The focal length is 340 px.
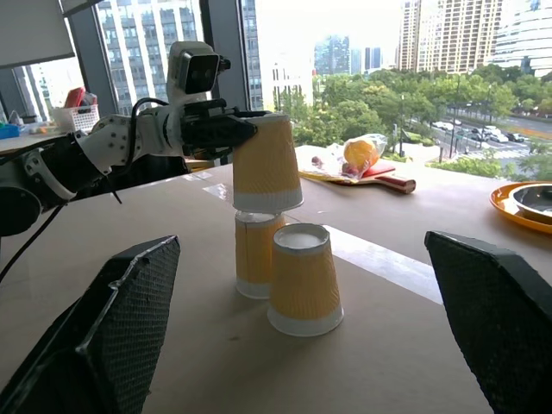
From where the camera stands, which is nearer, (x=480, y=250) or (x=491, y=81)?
(x=480, y=250)

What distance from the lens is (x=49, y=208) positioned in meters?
0.391

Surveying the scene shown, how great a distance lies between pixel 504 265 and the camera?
0.231 feet

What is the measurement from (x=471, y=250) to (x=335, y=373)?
22.4 cm

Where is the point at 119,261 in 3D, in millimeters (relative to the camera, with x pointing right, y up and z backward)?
(-33, -12, -76)

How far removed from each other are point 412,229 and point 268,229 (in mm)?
242

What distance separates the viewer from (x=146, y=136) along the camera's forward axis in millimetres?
402

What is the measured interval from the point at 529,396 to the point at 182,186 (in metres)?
0.765

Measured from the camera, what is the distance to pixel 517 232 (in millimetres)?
454

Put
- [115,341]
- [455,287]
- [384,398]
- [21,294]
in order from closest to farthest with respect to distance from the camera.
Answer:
[115,341]
[455,287]
[384,398]
[21,294]

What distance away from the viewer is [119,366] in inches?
2.56

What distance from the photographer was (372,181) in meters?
0.676

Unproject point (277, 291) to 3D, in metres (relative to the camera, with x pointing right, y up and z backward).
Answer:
(0.005, -0.076, -0.319)

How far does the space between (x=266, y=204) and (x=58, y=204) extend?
24.8 centimetres

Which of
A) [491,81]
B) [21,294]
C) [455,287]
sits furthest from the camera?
[491,81]

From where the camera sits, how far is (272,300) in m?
0.328

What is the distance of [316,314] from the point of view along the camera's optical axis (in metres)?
0.308

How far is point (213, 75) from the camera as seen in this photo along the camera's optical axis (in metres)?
0.364

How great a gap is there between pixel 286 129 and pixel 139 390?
0.273 meters

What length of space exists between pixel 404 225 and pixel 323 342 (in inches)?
10.43

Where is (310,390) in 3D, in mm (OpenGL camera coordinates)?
(30, -135, -257)

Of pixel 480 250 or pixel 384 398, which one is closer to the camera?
pixel 480 250

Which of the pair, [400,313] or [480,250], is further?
[400,313]
